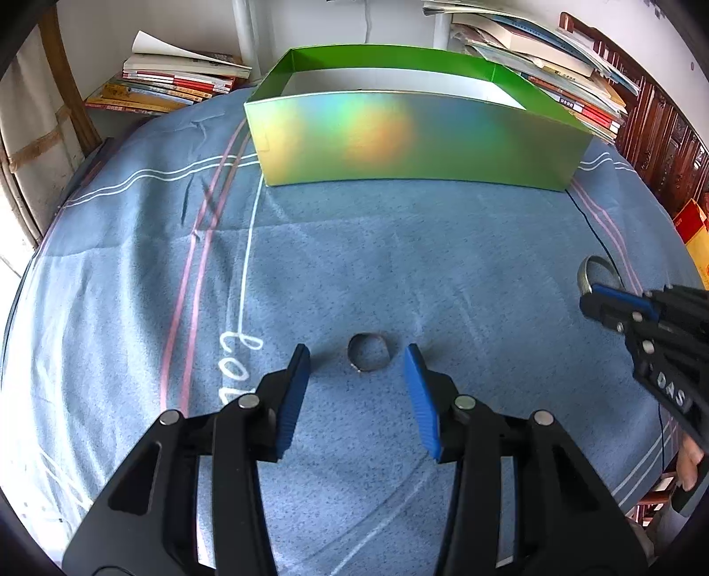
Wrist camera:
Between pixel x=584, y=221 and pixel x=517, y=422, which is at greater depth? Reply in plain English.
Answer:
That's pixel x=584, y=221.
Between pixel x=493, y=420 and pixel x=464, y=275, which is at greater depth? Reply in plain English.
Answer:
That's pixel x=464, y=275.
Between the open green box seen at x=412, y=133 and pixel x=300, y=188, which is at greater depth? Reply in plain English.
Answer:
That's pixel x=300, y=188.
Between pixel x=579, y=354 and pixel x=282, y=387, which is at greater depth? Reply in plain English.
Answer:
That's pixel x=579, y=354.
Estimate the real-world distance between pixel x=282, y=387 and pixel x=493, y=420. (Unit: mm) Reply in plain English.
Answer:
Straight line: 68 millimetres.
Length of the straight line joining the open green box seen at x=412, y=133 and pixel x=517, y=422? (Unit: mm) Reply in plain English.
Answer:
approx 170 millimetres
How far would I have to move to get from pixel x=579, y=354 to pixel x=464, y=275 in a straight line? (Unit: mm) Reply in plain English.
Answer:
Just about 94 millimetres.
